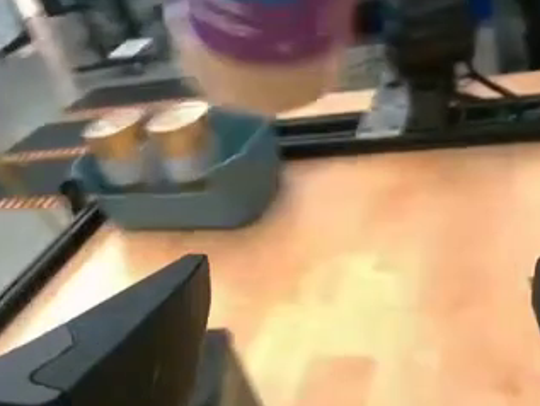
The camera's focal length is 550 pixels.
Input: Depth-wise, which is further back, the surface at (259, 275) or the surface at (494, 287)?
1) the surface at (494, 287)
2) the surface at (259, 275)
Output: 2)
Input: Depth-wise, which is further back, the surface at (343, 289) or the surface at (218, 186)?
1) the surface at (343, 289)
2) the surface at (218, 186)
Output: 2)
Input: Depth-wise, which is further back, the surface at (389, 179) or the surface at (418, 333)?
1) the surface at (418, 333)
2) the surface at (389, 179)
Output: 2)
Input: Tell me how far into the scene the surface at (218, 21) sits, measured from the camera.
1) 124 millimeters
2) 257 millimeters
Output: 1)
